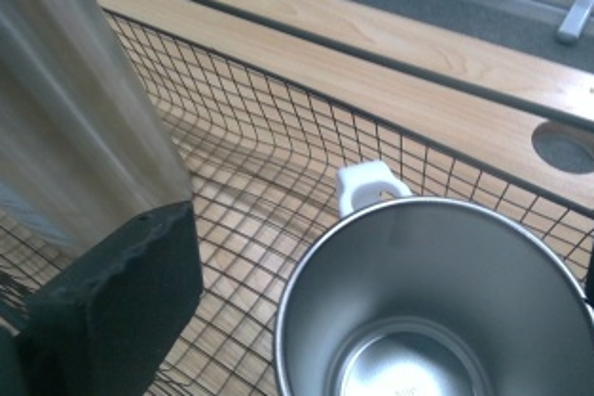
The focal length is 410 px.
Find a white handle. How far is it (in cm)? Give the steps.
Position in the image: (367, 179)
Edge pixels: (338, 194), (394, 176)
Size in the image = √((394 - 338)² + (194 - 176)²) = 59 px
Actual size ≈ 2.3 cm
Depth = focal length · actual size / size in the image = 410 · 2.3 / 59 = 16.0 cm
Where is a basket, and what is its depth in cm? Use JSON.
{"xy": [266, 135], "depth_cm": 29.4}
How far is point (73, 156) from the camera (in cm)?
17.6
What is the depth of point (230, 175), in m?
0.27
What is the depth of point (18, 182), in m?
0.17
